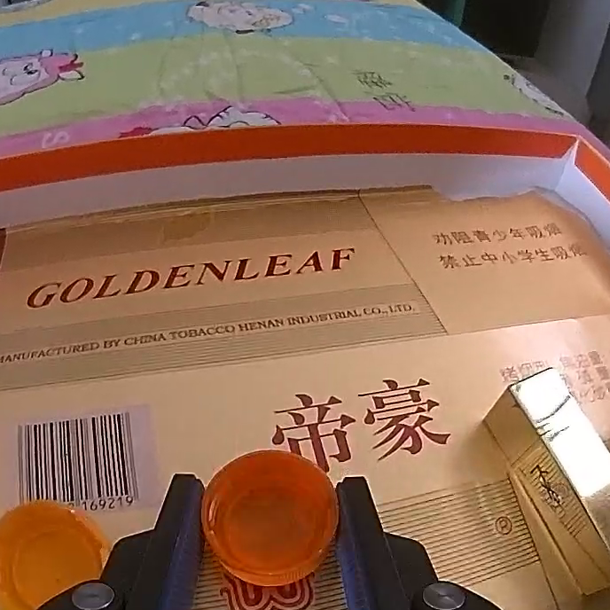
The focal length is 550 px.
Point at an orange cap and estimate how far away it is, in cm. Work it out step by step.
Location: (271, 509)
Endpoints: (269, 450), (269, 585)
Size in pixels = 585 - 450 = 135 px
Physical size ≈ 3.0 cm
Distance = focal length × physical size / size in pixels = 550 × 3.0 / 135 = 12.2 cm
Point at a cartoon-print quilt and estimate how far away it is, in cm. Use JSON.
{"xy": [237, 52], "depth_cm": 33.2}
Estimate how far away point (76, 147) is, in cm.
18.0
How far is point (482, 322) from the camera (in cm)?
17.3
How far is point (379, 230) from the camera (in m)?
0.203
